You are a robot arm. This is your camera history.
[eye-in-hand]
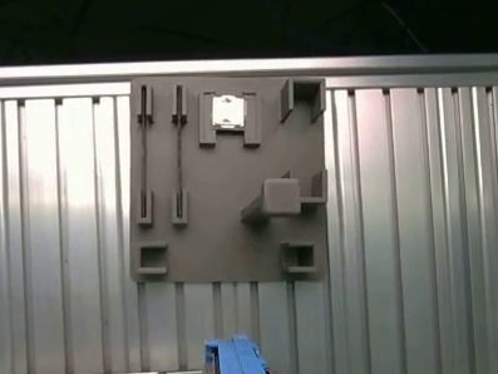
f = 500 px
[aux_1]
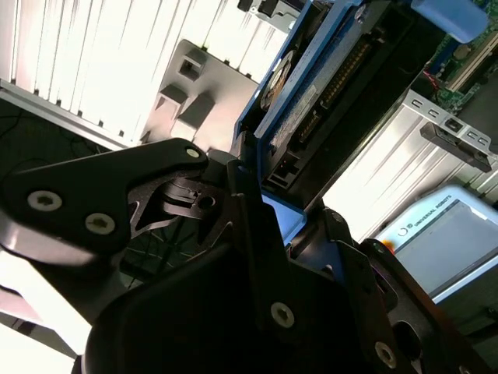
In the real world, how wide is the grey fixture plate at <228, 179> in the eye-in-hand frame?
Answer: 20.1 cm
